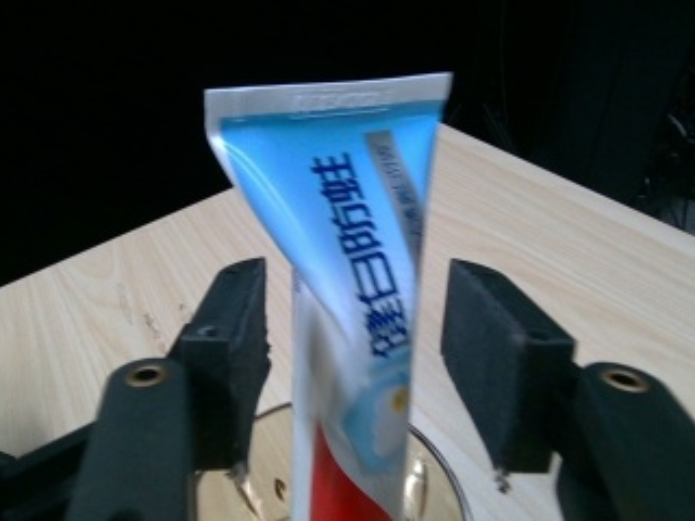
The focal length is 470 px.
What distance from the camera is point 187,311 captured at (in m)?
0.318

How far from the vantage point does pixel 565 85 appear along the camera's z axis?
1.169 meters

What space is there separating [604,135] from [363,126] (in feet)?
4.135

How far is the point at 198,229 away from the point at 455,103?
106.7 centimetres

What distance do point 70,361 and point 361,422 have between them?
0.284 m

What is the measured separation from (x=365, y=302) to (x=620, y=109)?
1.248 meters

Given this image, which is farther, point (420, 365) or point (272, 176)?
point (420, 365)

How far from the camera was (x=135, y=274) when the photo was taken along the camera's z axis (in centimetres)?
35.1

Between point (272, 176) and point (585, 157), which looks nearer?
point (272, 176)

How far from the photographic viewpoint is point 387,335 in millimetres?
80

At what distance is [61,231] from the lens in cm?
71.5

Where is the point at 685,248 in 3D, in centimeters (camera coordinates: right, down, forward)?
(22.2, -0.8, 32.9)

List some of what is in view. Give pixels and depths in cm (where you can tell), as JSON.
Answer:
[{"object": "light glass", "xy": [431, 480]}, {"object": "tube", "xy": [350, 285], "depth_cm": 9.4}]

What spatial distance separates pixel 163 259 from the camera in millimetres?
362

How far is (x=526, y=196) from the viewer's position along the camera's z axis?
1.261 ft

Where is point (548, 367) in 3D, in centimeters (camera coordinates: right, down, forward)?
(3.0, 1.6, 7.2)

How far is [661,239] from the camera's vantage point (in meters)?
0.336

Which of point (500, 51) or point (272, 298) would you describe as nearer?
point (272, 298)
